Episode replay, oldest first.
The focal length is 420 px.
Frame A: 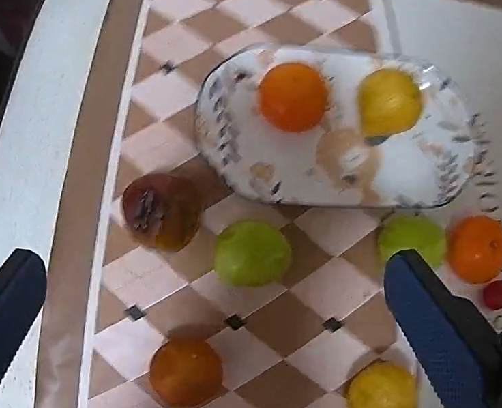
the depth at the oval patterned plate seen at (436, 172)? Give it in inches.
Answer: 15.1
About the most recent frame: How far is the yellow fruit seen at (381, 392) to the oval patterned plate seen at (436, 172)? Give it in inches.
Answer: 8.4
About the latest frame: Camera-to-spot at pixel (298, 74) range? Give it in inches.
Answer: 13.6
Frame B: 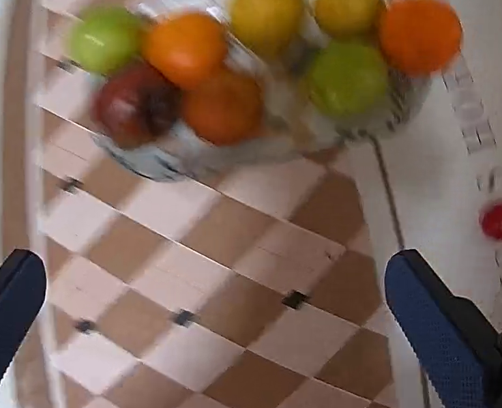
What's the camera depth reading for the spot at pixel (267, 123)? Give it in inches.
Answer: 12.4
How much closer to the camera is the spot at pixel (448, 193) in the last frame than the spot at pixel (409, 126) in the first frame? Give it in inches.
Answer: 2.4
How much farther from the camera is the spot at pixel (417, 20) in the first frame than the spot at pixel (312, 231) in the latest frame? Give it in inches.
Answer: 5.6
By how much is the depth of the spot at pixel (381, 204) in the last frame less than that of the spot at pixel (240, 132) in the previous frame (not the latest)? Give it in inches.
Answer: 3.1
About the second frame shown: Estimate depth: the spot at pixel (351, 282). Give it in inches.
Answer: 11.7
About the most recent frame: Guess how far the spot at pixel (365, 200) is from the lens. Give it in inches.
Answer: 12.1
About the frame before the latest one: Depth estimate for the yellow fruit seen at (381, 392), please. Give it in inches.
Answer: 11.4
